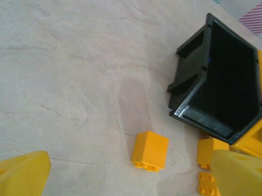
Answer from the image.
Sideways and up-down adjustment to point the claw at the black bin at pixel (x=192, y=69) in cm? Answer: right by 9.3; up by 0.8
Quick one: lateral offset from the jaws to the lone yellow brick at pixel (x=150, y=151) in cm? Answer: right by 2.5
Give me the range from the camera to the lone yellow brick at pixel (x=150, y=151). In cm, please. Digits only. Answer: 19.1
